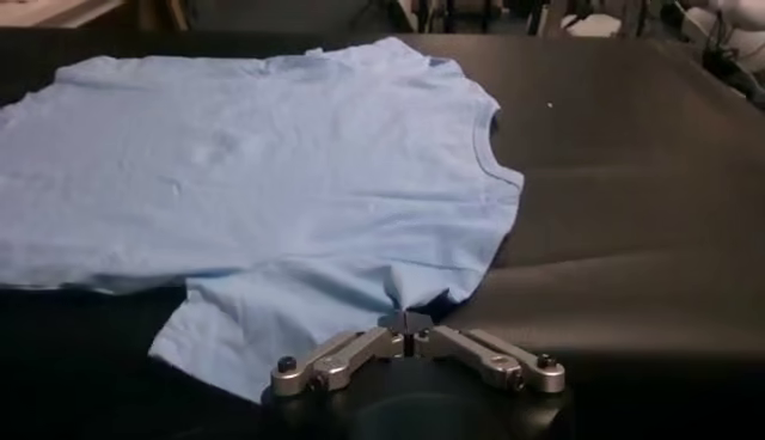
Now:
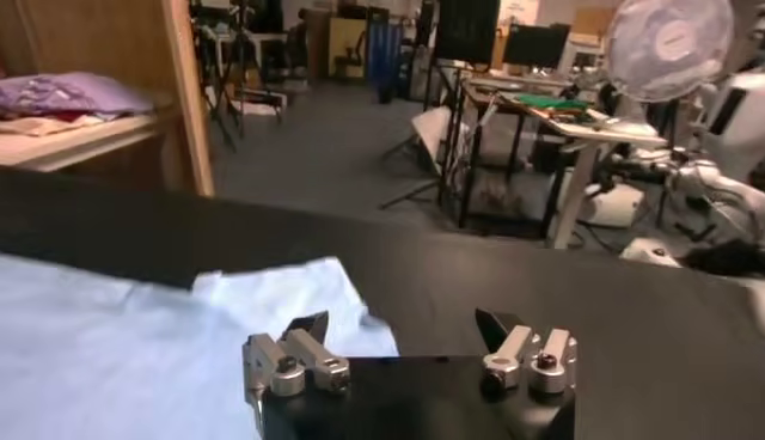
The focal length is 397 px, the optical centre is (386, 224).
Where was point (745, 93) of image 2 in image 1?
out of view
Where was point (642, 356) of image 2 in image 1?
[608, 90]
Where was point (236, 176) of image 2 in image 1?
hidden
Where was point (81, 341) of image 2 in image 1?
[194, 122]
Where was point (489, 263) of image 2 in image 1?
[486, 50]
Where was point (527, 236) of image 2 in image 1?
hidden
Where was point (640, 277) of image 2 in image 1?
[609, 48]
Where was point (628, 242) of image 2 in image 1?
hidden
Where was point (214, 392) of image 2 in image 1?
[307, 135]
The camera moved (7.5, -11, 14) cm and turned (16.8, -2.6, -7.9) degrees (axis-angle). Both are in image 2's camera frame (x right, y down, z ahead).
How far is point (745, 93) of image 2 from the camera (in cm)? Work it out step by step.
In image 1: out of view, so can't triangulate
Depth by eye ≈ 137.8 cm
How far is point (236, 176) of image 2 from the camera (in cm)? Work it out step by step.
In image 1: hidden, so can't triangulate
Depth by eye ≈ 281.7 cm
